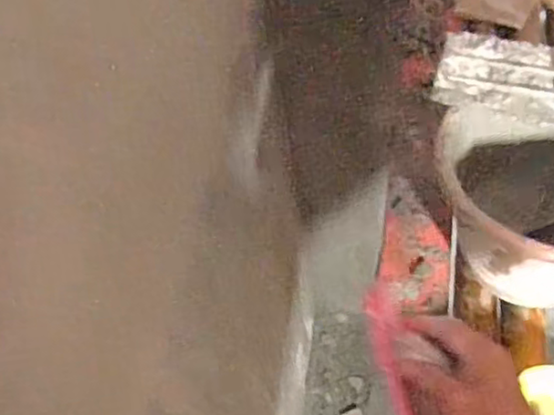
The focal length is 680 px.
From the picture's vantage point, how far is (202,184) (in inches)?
46.57

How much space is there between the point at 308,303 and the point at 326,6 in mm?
938

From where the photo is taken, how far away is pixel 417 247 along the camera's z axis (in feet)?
2.782

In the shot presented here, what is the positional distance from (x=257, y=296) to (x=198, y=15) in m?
0.519

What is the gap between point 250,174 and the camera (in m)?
1.200

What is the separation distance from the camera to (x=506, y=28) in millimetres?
984

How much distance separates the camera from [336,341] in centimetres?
210.0

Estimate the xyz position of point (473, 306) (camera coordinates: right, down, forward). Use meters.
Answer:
(0.231, 0.117, 0.766)

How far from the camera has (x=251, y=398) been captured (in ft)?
4.406

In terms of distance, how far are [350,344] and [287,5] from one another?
1.225 meters

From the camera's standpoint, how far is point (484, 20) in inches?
38.89

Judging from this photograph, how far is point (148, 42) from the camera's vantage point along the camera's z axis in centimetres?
111.0

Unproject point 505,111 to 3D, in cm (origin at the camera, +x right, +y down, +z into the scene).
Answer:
(23.7, -9.9, 68.6)

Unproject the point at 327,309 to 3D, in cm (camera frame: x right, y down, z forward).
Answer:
(16.3, 32.8, 213.9)

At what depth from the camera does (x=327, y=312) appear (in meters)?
2.122
